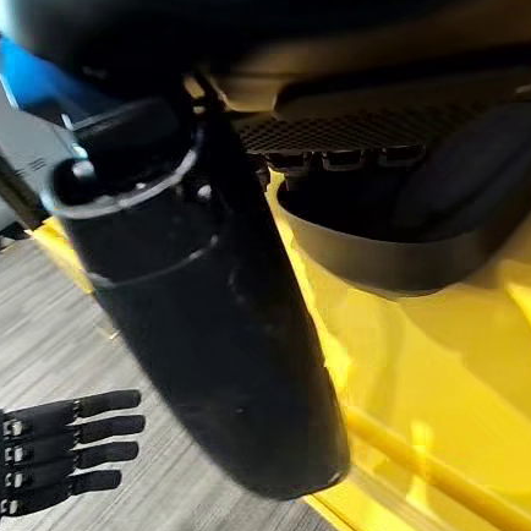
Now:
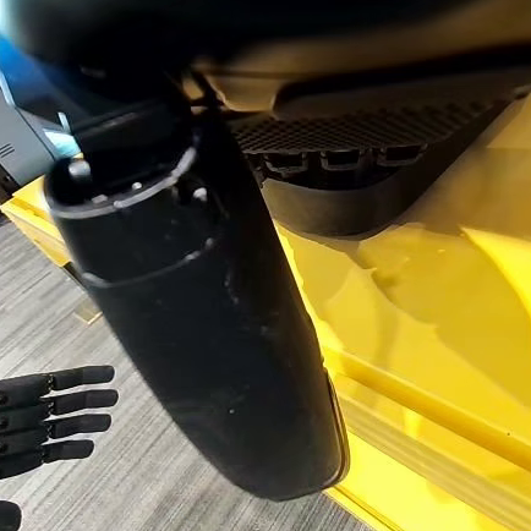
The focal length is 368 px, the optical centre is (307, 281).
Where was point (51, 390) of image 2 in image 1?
[78, 418]
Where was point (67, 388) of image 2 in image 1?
[94, 415]
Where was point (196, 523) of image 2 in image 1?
out of view
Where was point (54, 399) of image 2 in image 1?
[80, 427]
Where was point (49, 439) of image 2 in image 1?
[76, 470]
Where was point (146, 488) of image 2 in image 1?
[161, 516]
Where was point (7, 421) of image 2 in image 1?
[33, 452]
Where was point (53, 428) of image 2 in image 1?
[79, 458]
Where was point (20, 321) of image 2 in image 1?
[44, 332]
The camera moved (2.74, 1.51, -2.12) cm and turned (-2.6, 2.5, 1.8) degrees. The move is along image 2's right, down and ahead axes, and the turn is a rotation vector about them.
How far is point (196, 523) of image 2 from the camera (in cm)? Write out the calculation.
Match in image 1: out of view, so can't triangulate
Depth ≈ 73.0 cm
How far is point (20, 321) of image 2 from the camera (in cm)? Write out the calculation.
Match in image 1: (44, 332)
Lens distortion: small
Corrected for the turn = (44, 332) rotated by (2.6, -2.5, -1.8) degrees = (22, 325)
Parallax in y = 325 − 321 = 4 px, too small to triangulate
Depth ≈ 143.6 cm
